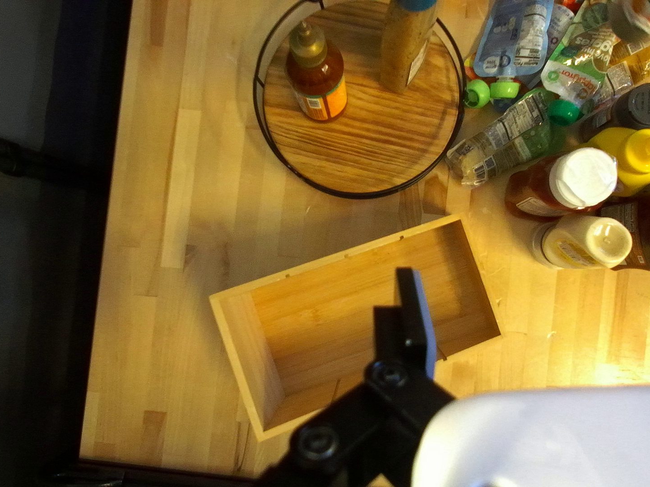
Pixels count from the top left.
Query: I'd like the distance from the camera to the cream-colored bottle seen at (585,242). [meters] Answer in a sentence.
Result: The distance from the camera to the cream-colored bottle seen at (585,242) is 0.417 meters.
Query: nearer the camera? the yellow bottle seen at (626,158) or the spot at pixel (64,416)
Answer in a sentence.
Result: In this photo, of the yellow bottle seen at (626,158) and the spot at pixel (64,416), the one closer to the camera is the yellow bottle seen at (626,158).
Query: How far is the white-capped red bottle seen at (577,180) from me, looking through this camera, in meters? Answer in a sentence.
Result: The photo places the white-capped red bottle seen at (577,180) at a depth of 0.406 meters.
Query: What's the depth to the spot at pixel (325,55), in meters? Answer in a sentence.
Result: The distance between the lens and the spot at pixel (325,55) is 0.422 meters.
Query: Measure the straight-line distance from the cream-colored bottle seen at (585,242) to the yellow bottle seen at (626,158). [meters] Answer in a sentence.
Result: A straight line from the cream-colored bottle seen at (585,242) to the yellow bottle seen at (626,158) would be 0.087 meters long.
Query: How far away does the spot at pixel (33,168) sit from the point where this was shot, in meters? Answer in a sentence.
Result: The spot at pixel (33,168) appears at a camera distance of 0.693 meters.
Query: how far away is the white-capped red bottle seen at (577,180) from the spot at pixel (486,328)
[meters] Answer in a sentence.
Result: The straight-line distance between the spot at pixel (486,328) and the white-capped red bottle seen at (577,180) is 0.193 meters.
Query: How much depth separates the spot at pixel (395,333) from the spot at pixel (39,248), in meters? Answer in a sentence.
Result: The spot at pixel (39,248) is farther from the camera than the spot at pixel (395,333) by 0.589 meters.
